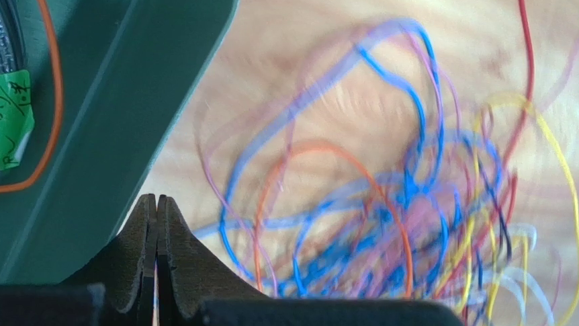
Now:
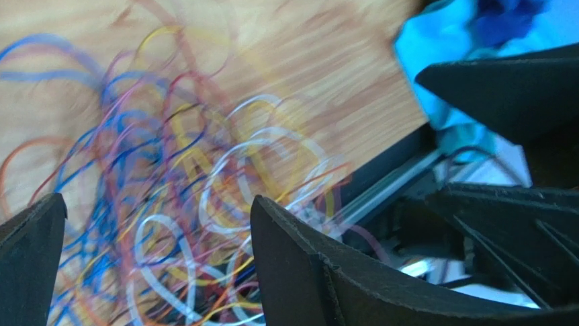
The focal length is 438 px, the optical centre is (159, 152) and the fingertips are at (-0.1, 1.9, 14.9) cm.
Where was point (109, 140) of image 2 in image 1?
[395, 193]
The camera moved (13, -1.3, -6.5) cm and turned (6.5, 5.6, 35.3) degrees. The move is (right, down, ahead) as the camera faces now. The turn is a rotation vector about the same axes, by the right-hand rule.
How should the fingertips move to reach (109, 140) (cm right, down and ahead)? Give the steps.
Same point in image 1: (395, 193)
Lens distortion: small
Corrected for the turn = (395, 193) rotated by (-6.5, -5.6, -35.3) degrees = (340, 112)
Disparity in x = 340 − 109 = 231 px
Pixels from centre = 340 − 159 = 181 px
Depth = (focal length × move right − pixels from centre × move ahead) ÷ disparity = (438 × 13 − 181 × (-6.5)) ÷ 231 = (5694 − (-1176.5)) ÷ 231 = 6870.5 ÷ 231 = 29.7 cm
Right of the camera = (x − centre x) × depth ÷ focal length = (109 − 159) × 29.7 ÷ 438 = -3.4 cm
Down from the camera = (y − centre y) × depth ÷ focal length = (140 − 152) × 29.7 ÷ 438 = -0.8 cm
From the fingertips = (right, down, depth) − fingertips = (-3.4, -0.8, 29.7) − (-0.1, 1.9, 14.9) = (-3.3, -2.7, 14.8) cm
Between the fingers? no
